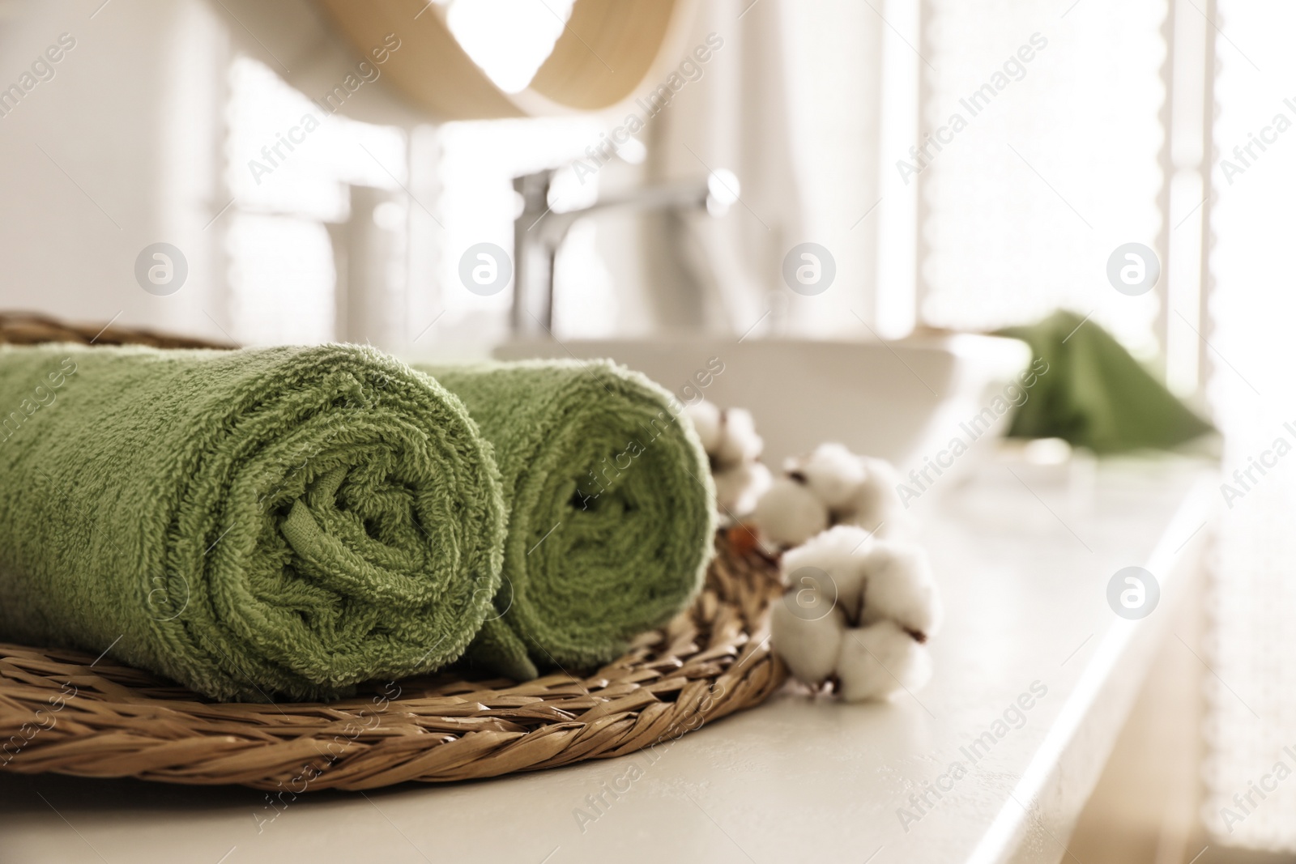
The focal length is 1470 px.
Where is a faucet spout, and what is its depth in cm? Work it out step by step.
Location: (555, 228)
Edge pixels: (513, 270), (729, 171)
Apparent span = sqrt((729 - 513)^2 + (270 - 171)^2) = 238 px
True span: about 17.2 cm
Distance from the camera = focal length * true span / apparent span = 1470 * 17.2 / 238 = 106.2 cm
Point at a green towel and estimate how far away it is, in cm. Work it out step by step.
Location: (586, 508)
Edge pixels: (576, 363), (596, 663)
Apparent span = sqrt((596 - 576)^2 + (663 - 363)^2) = 301 px
True span: about 12.0 cm
Distance from the camera = focal length * true span / apparent span = 1470 * 12.0 / 301 = 58.6 cm
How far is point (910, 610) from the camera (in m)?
0.583
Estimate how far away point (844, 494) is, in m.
0.713
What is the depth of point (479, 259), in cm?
110.7
